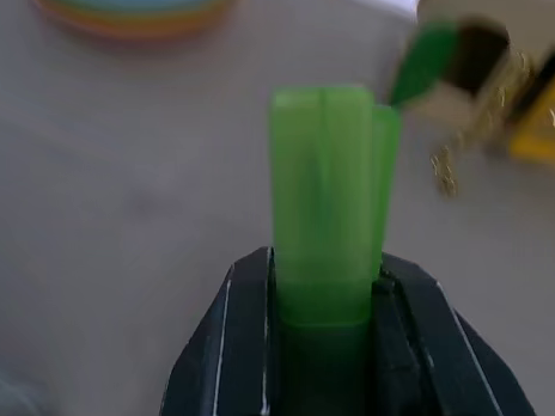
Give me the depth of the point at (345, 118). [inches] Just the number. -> 2.6
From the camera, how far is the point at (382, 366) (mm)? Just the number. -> 62
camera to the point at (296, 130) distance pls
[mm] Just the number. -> 66
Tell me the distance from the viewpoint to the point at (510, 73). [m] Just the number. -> 0.329
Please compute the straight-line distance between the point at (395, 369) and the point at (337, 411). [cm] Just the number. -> 1.8
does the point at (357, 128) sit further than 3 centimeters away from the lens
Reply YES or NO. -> YES
